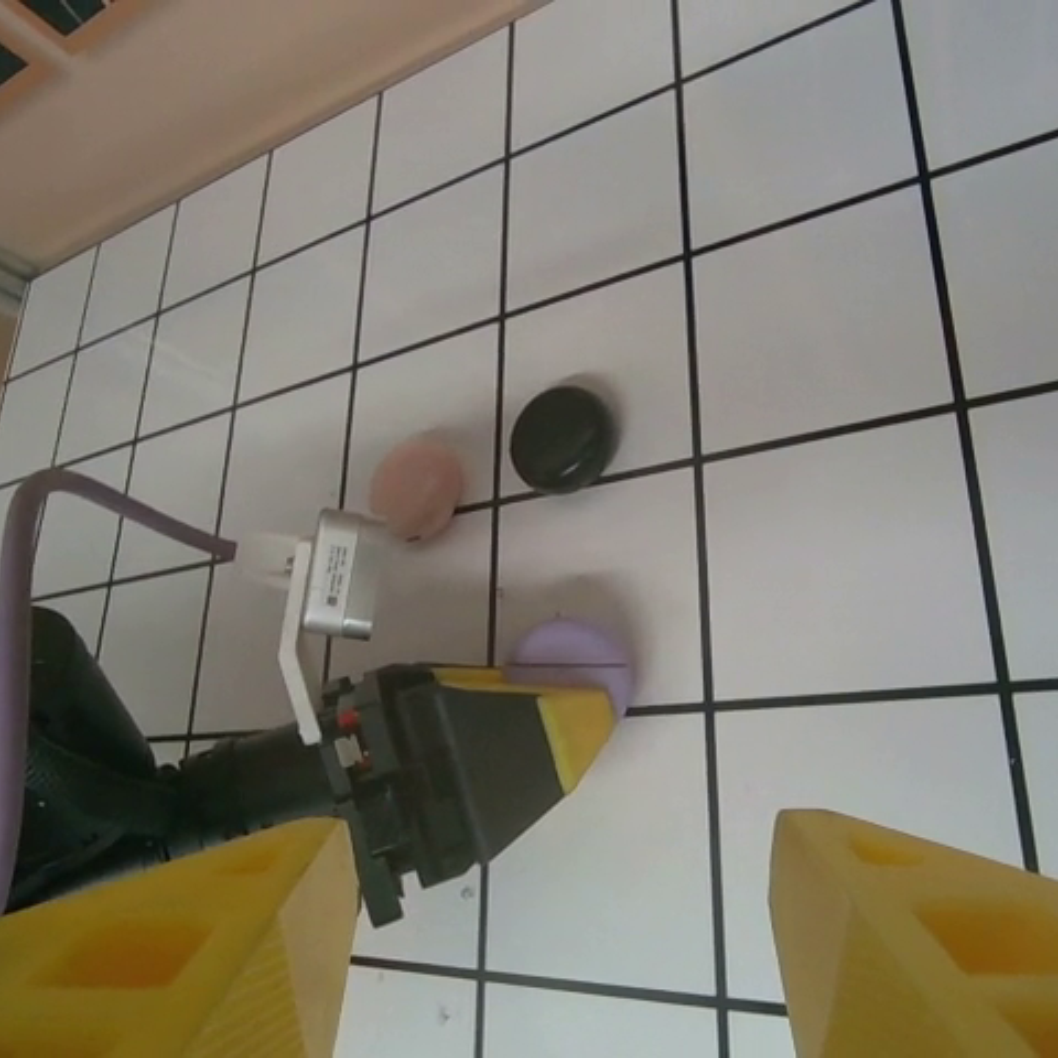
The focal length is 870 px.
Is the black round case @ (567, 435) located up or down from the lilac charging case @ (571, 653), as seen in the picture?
up
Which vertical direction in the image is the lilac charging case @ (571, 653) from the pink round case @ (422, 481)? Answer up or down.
down
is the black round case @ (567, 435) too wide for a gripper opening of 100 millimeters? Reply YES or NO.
NO
